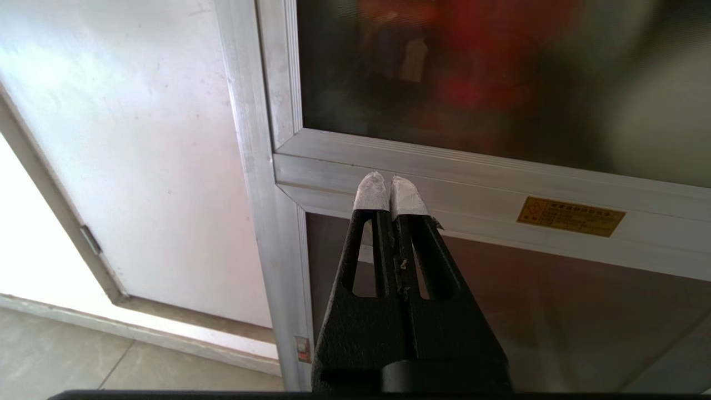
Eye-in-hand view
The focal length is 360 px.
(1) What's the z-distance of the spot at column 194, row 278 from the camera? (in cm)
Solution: Around 96.5 cm.
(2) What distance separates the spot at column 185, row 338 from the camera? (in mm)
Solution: Estimated at 1140 mm.
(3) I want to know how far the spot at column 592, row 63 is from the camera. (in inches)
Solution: The camera is 10.9 in from the spot at column 592, row 63.
